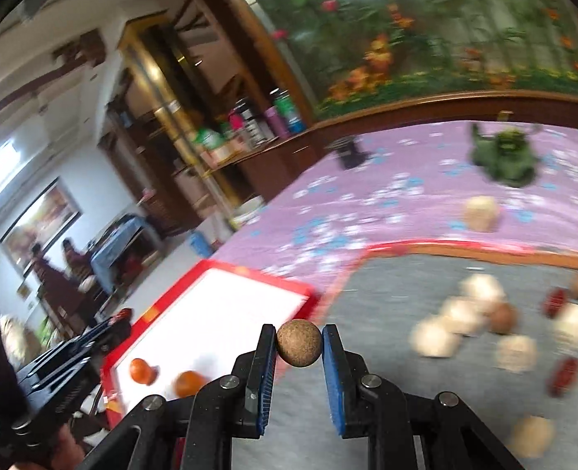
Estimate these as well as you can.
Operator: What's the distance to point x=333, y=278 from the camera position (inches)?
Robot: Roughly 10.9 in.
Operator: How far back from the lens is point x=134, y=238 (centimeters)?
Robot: I'd say 328.8 cm.
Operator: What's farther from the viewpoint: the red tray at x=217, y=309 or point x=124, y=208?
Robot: I'd go with point x=124, y=208.
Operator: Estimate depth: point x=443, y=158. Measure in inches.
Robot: Roughly 15.5 in.
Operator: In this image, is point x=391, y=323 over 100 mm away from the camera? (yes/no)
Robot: Yes
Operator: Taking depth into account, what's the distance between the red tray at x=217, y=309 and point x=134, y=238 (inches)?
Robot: My estimate is 145.0 in.
